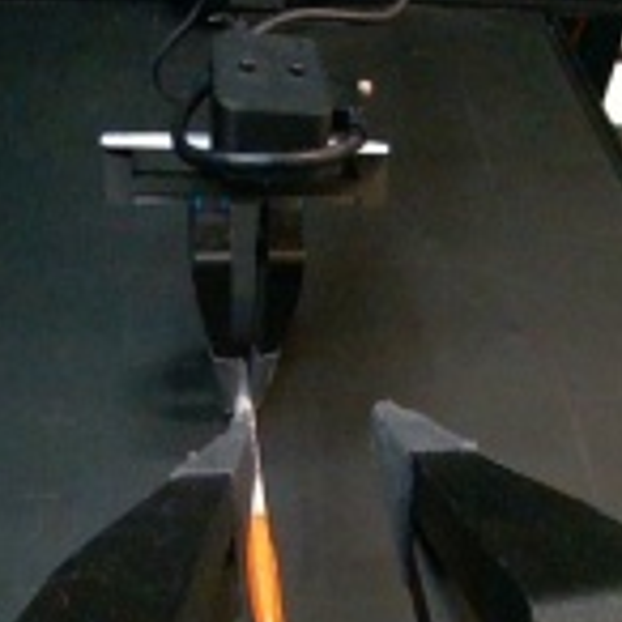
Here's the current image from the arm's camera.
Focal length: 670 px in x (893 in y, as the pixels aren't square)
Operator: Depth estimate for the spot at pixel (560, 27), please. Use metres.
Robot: 0.706m
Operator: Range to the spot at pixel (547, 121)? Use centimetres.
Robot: 60.3cm
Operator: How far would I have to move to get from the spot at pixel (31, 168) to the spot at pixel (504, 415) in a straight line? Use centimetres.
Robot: 37.6cm
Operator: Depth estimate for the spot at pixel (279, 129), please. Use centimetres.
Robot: 29.4cm
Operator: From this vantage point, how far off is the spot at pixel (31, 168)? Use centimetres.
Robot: 51.6cm
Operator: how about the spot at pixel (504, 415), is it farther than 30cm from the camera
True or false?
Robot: true
